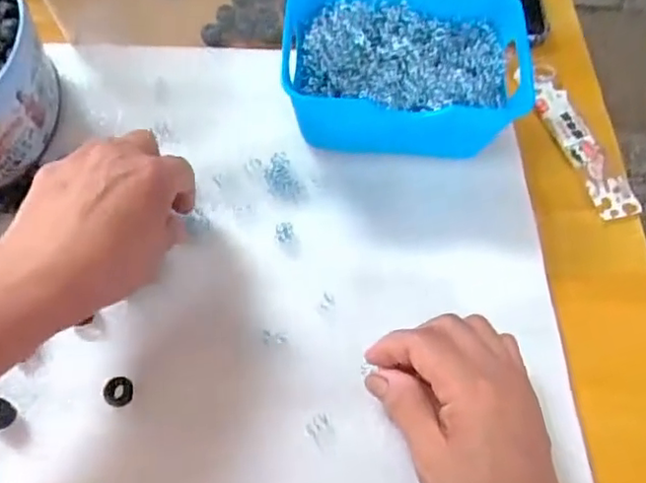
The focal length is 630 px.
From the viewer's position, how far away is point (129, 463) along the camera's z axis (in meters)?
0.336

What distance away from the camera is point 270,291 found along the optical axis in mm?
375

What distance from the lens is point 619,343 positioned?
41.1 cm

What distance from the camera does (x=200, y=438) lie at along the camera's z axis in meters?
0.345

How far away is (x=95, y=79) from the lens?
0.453 m

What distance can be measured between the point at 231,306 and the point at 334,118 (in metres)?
0.130

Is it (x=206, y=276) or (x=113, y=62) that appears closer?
(x=206, y=276)

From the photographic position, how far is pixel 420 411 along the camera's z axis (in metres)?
0.316

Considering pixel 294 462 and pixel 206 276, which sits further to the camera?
pixel 206 276

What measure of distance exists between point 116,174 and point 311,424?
0.547 ft

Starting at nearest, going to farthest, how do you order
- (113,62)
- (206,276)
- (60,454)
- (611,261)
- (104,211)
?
(104,211)
(60,454)
(206,276)
(611,261)
(113,62)

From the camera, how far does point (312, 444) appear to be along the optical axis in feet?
1.123

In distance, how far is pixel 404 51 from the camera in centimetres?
40.6

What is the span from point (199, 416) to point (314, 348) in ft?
0.240

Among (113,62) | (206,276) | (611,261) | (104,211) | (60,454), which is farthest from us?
(113,62)

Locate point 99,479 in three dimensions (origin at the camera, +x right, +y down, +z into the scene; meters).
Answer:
(-0.117, 0.124, 0.331)

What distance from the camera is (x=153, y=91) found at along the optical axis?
1.495 feet

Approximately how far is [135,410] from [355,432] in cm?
12.0

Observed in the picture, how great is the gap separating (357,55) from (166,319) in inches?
8.00

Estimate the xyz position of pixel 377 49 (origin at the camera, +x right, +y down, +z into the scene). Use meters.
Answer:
(0.035, -0.124, 0.404)

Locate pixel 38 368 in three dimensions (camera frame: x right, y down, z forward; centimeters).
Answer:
(-15.6, 7.0, 34.6)

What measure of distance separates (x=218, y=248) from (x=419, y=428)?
160 mm

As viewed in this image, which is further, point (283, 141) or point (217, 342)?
point (283, 141)
